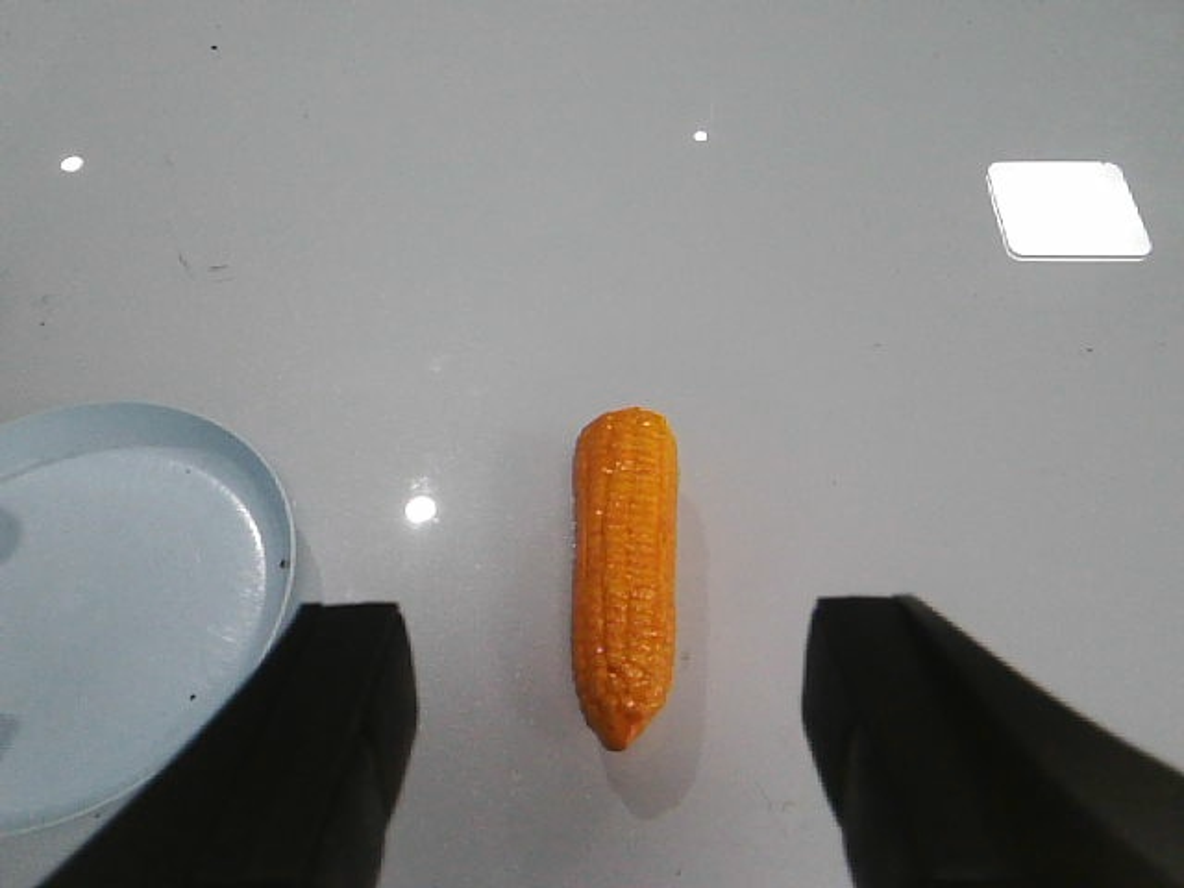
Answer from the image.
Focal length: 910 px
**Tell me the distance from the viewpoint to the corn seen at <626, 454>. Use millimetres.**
362 mm from the camera.

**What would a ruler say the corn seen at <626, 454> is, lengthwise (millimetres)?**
Estimated 132 mm.

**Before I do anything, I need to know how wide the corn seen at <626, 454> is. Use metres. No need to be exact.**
Maybe 0.04 m.

